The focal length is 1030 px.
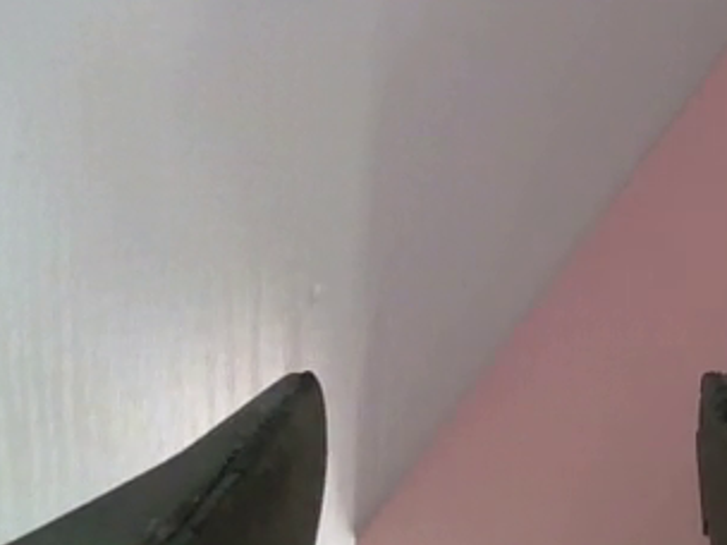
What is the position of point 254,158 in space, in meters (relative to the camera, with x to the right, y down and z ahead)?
(-0.020, -0.022, 0.205)

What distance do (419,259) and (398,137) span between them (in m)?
0.03

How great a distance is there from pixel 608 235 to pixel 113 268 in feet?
0.33

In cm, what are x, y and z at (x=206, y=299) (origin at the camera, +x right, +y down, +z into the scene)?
(-3.1, 0.6, 21.7)

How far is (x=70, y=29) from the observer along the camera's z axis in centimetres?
19.1

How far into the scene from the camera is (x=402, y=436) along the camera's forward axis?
0.779ft

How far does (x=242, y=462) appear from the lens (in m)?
0.11

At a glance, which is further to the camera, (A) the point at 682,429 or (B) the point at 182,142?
(B) the point at 182,142

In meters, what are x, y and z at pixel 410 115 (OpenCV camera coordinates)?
(0.010, -0.031, 0.205)

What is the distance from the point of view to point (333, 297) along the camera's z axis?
0.722 ft

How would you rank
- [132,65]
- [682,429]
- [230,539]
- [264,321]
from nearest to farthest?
[230,539], [682,429], [132,65], [264,321]

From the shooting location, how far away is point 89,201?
0.20 metres

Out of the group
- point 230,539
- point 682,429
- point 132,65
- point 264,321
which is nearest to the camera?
point 230,539

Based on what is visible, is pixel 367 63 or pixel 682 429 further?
pixel 367 63

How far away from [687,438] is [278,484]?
0.08 meters

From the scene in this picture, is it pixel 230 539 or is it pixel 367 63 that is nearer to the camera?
pixel 230 539

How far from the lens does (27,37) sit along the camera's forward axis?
0.19 m

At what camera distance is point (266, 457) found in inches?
4.54

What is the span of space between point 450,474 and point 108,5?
0.381ft

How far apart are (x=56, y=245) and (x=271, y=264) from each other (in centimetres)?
4.1

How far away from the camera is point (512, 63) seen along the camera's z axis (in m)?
0.20

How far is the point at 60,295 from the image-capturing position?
0.697ft

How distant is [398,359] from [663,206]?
6.8 centimetres
